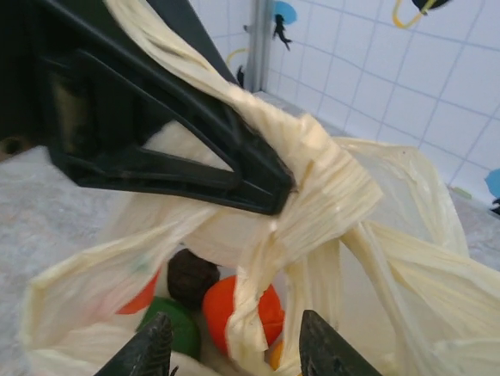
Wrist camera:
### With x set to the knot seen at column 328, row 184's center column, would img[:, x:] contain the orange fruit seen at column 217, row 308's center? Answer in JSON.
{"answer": "no"}

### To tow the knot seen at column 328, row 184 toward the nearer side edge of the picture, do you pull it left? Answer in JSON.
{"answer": "no"}

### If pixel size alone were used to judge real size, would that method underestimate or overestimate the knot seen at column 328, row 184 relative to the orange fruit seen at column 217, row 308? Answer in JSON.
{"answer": "overestimate"}

